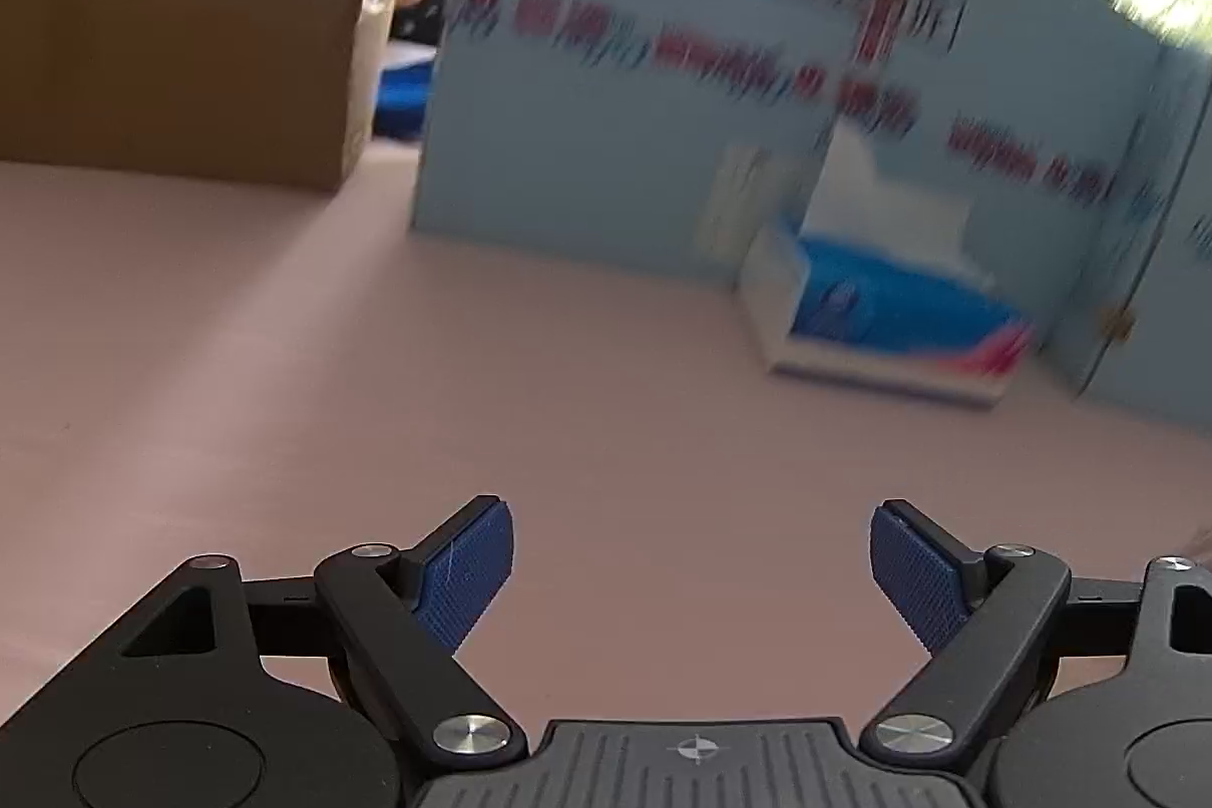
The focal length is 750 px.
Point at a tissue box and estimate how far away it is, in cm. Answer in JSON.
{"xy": [829, 308], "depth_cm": 36.9}
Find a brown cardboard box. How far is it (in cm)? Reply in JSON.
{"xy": [223, 50], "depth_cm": 36.1}
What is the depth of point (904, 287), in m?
0.38
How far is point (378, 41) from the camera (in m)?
0.45
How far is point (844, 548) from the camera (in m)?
0.27
